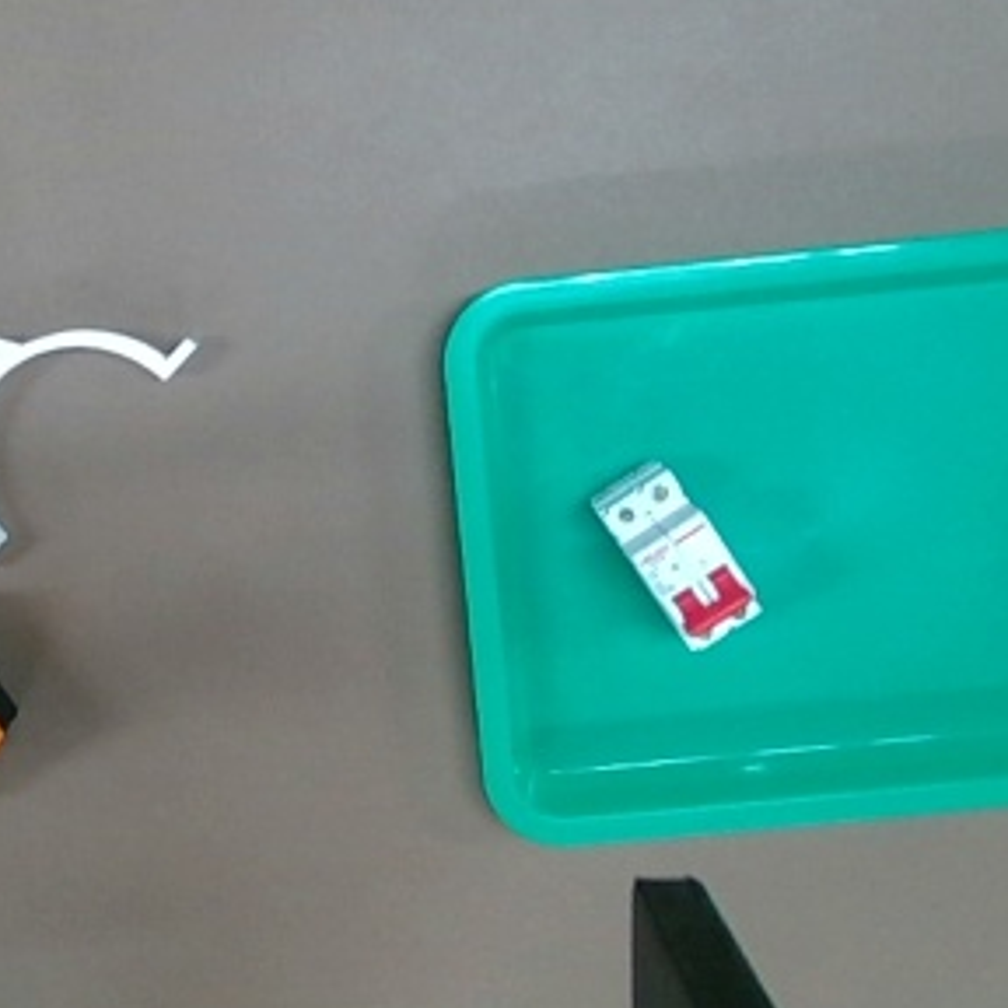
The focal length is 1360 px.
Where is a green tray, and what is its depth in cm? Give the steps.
Pixel: (939, 442)
Edges: (814, 254), (866, 815)
Span in the image = √((866 − 814)² + (815 − 254)²) = 563 px
Real span ≈ 26.1 cm
Distance from the camera = focal length × real span ÷ span in the image = 1360 × 26.1 ÷ 563 = 63.0 cm
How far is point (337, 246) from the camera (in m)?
0.619
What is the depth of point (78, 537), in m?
0.644
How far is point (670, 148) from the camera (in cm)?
60.6
